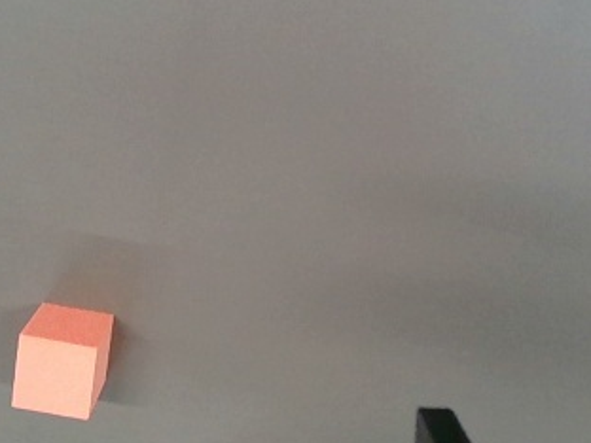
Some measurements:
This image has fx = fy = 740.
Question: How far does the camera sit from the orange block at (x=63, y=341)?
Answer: 55.5 cm

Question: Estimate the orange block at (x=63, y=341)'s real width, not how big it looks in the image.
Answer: 6.7 cm

